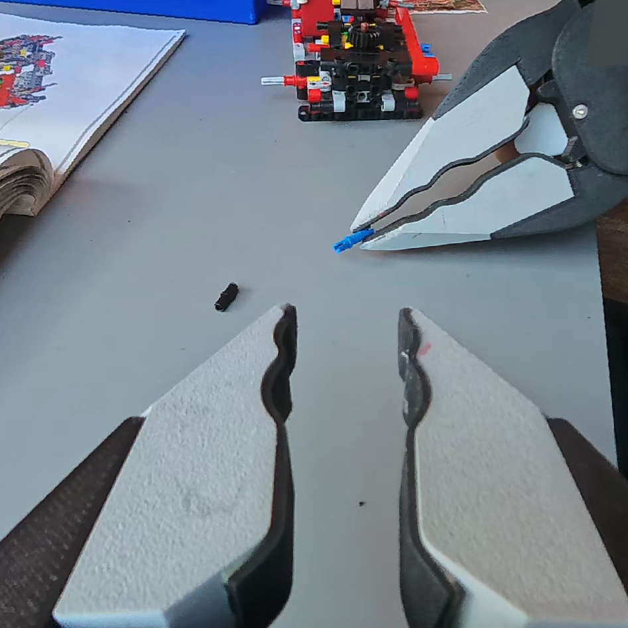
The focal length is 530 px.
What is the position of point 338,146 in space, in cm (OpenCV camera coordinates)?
(1.8, -10.8, 36.1)

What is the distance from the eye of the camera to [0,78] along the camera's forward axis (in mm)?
433

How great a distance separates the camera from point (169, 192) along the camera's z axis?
328 mm

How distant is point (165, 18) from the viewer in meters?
0.532

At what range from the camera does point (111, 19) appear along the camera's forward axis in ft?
1.749

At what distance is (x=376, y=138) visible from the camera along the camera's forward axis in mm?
369

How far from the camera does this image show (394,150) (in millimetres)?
356

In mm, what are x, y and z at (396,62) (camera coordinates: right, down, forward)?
(53, -154, 345)

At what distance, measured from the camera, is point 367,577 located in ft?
0.543

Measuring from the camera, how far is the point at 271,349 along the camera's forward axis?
0.369 ft

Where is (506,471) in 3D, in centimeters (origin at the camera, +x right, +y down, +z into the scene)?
(3.0, 2.5, 7.9)

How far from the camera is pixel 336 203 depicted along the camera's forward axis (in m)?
0.316
